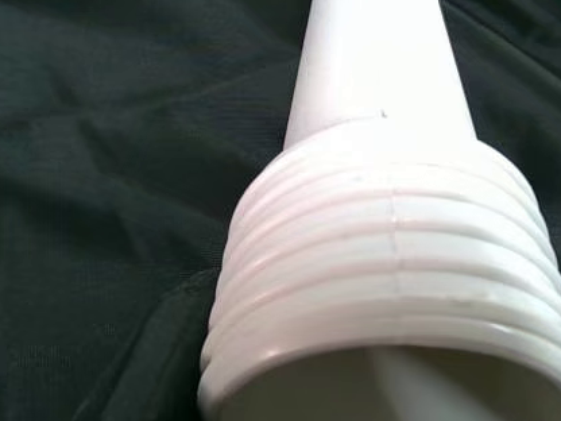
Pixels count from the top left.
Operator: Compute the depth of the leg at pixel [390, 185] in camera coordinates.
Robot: Roughly 6 centimeters.
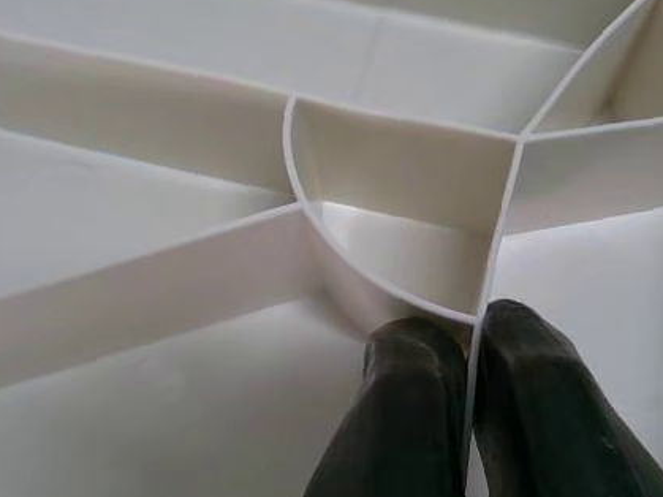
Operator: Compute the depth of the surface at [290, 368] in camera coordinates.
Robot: Roughly 12 centimeters.
